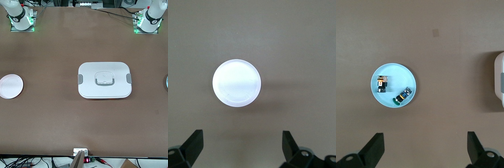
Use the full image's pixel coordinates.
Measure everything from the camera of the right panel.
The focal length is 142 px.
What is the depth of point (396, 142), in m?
0.631
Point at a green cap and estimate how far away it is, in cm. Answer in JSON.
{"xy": [403, 95], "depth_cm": 56.0}
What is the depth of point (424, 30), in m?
0.554
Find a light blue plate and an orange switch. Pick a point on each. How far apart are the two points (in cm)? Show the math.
Light blue plate: at (398, 76), depth ≈ 58.3 cm
Orange switch: at (382, 83), depth ≈ 55.4 cm
Offset in the image plane ≈ 6.3 cm
Depth offset = 58.3 - 55.4 = 2.9 cm
Straight-line distance = √(offset in the image plane² + depth offset²) = √(6.3² + 2.9²) = 6.9 cm
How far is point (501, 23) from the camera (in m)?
0.546
